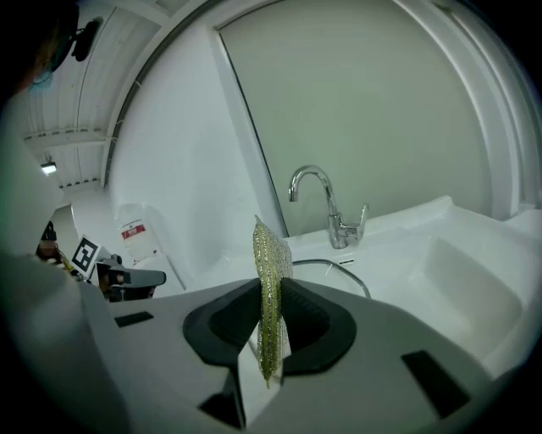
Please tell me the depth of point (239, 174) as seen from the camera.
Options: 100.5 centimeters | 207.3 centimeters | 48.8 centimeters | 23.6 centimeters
48.8 centimeters

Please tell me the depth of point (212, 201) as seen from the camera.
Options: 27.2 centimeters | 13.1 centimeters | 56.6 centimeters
56.6 centimeters

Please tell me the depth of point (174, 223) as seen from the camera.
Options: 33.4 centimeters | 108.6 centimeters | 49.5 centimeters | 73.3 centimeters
73.3 centimeters

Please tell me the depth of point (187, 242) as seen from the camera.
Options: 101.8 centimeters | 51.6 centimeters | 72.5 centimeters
72.5 centimeters

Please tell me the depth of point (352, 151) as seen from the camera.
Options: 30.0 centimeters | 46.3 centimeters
46.3 centimeters

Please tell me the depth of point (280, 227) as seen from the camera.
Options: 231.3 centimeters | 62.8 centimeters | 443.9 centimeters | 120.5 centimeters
62.8 centimeters

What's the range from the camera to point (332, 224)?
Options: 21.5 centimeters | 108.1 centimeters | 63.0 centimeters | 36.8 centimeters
36.8 centimeters

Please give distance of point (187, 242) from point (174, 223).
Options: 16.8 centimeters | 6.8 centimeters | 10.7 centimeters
16.8 centimeters

